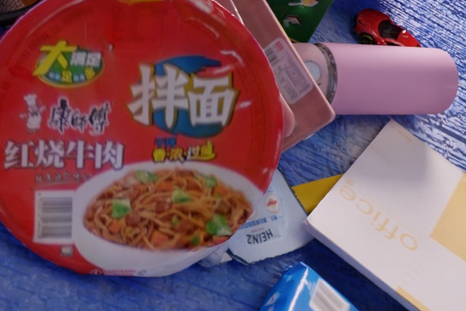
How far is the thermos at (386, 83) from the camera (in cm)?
71.1
